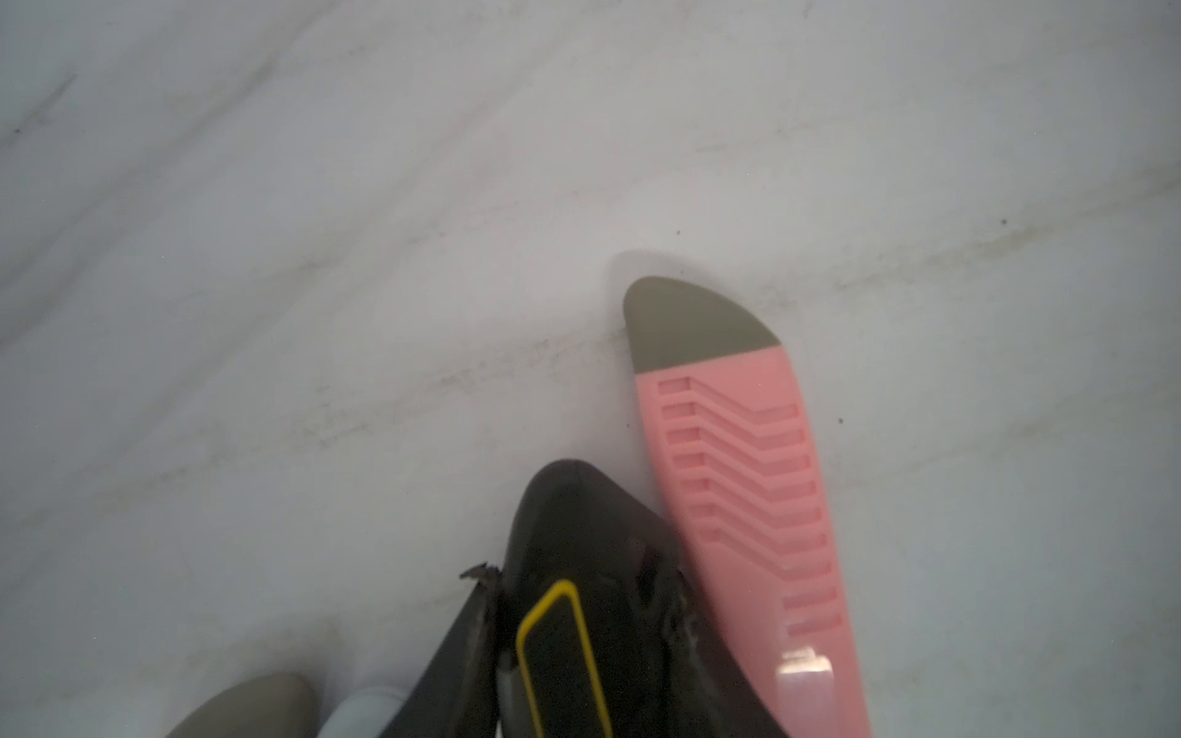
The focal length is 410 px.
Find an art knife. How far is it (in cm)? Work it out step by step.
Position in the image: (736, 484)
Endpoints: (677, 528), (825, 490)
Size in the image = √((825 − 677)² + (528 − 490)²) = 153 px
Actual size ≈ 3.1 cm
Distance from the camera = focal length × actual size ÷ size in the image = 410 × 3.1 ÷ 153 = 8.3 cm
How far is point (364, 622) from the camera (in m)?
0.10
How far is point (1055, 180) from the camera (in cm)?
10.1
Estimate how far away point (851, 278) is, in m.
0.10
